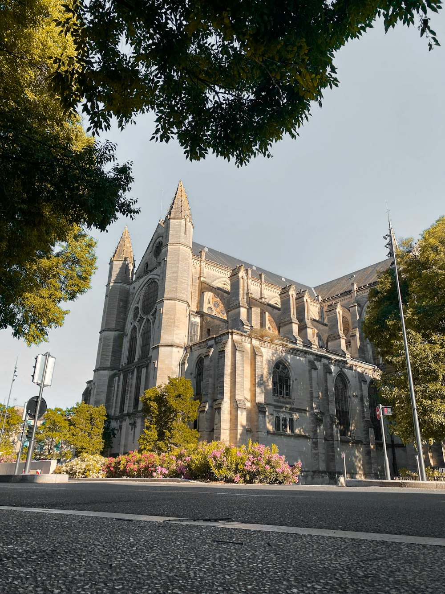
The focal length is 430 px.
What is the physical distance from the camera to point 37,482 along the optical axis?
13391 mm

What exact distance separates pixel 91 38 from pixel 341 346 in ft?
113

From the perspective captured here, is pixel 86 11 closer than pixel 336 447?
Yes

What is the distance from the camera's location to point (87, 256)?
15.7 meters

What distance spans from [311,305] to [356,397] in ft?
46.9

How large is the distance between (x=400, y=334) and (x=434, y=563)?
63.9ft

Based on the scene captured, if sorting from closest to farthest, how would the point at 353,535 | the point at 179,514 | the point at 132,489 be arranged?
the point at 353,535 < the point at 179,514 < the point at 132,489

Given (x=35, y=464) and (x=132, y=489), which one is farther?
(x=35, y=464)

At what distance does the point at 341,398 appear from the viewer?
33.9m

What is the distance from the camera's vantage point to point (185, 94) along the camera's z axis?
633 centimetres

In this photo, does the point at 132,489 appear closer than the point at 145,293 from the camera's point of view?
Yes

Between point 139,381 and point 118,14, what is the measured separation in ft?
111

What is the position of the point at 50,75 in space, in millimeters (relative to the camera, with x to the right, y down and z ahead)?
(-2207, -2851, 5586)

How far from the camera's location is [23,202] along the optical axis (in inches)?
345

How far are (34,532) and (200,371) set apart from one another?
1160 inches

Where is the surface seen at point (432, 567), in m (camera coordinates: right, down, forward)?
(0.71, 0.92, 1.47)

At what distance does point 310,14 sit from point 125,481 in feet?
57.4

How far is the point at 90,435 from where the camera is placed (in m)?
33.5

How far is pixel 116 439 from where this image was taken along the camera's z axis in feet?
118

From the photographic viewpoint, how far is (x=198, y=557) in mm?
1601

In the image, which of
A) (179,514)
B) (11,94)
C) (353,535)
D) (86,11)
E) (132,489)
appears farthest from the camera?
(11,94)

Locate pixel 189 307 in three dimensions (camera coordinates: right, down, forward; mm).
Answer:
(-2715, 838, 35562)

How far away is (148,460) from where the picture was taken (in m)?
20.2
